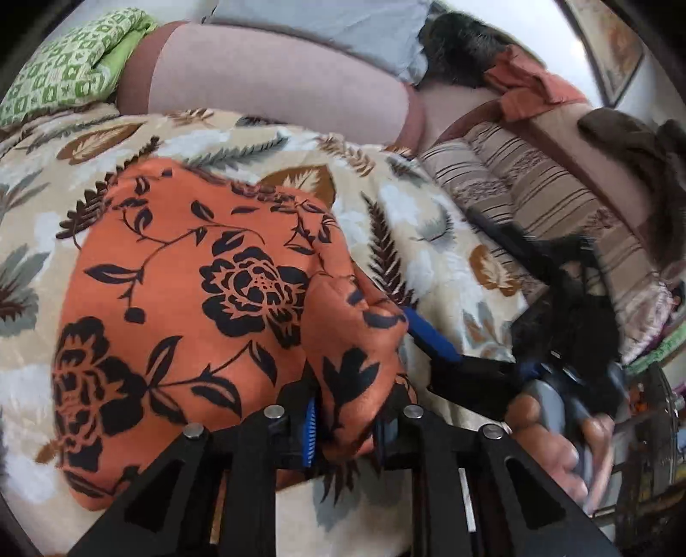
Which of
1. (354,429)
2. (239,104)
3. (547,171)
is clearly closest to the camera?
(354,429)

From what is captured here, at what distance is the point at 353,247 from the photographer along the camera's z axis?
1.060ft

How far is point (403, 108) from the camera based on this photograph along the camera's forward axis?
1.872 ft

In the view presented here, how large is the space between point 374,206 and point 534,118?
0.60m

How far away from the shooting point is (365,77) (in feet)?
1.63

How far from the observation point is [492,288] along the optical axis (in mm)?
415

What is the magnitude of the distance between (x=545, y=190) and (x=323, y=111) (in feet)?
1.86

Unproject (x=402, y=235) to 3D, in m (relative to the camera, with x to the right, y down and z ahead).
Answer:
(0.086, -0.084, 0.361)

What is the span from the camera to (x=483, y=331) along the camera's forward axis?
13.42 inches

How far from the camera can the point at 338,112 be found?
51.4 centimetres

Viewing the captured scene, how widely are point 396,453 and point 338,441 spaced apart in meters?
0.03

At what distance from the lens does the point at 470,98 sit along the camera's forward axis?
0.58 metres

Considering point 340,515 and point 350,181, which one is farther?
point 350,181

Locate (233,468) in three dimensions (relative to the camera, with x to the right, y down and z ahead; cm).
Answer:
(-2.8, 4.6, 5.4)

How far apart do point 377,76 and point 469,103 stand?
0.31m

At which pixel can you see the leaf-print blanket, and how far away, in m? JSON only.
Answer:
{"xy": [428, 266], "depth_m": 0.330}

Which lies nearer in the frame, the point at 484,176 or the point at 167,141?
the point at 167,141

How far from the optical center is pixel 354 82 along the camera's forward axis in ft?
1.59
